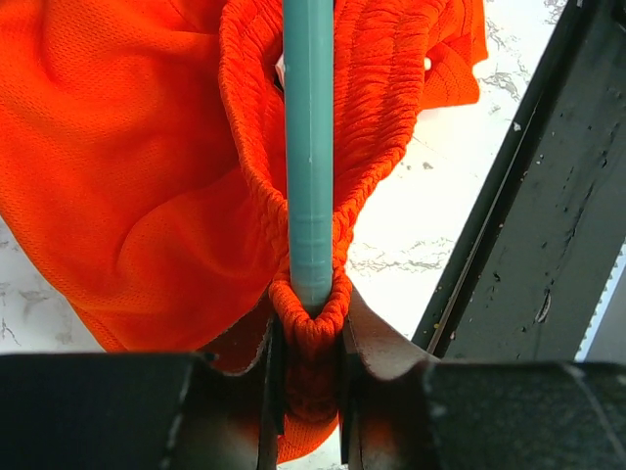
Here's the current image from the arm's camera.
The image puts pixel (x=230, y=49) at a depth of one hundred fifty-eight millimetres.
The actual distance between pixel (x=529, y=346) and pixel (x=153, y=46) is close to three hundred twenty millimetres.
Judging by eye, pixel (x=462, y=28) is two hundred thirty-six millimetres from the camera.
The 3D distance between pixel (x=462, y=28) and pixel (x=230, y=49) comes to one hundred fifty-seven millimetres.
Of the two, pixel (x=153, y=46) and pixel (x=313, y=242), the farther is pixel (x=153, y=46).
